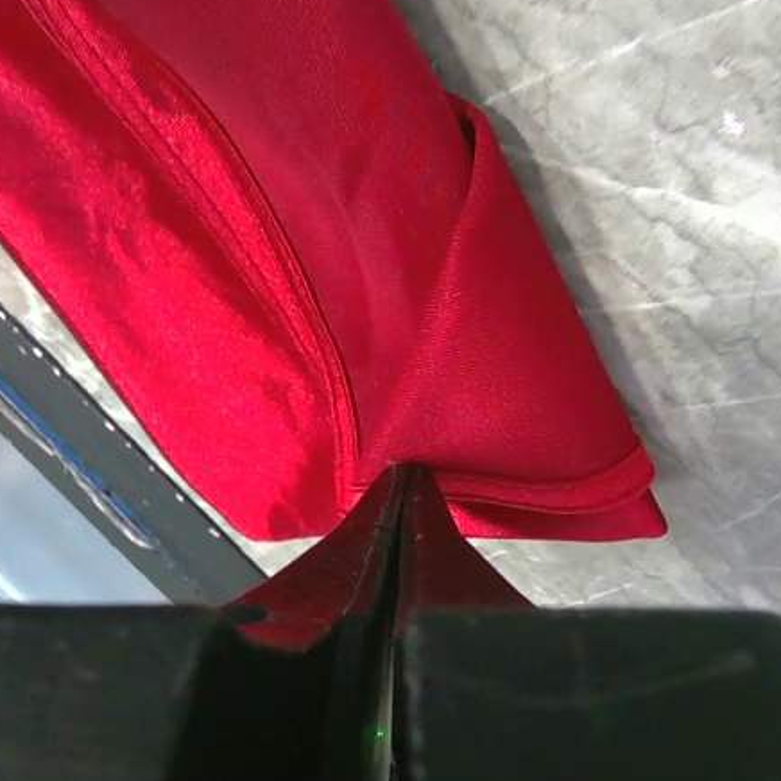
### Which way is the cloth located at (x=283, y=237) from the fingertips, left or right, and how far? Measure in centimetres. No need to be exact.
Left: 3 centimetres.

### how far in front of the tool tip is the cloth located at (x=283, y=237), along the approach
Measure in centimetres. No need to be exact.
4 centimetres.

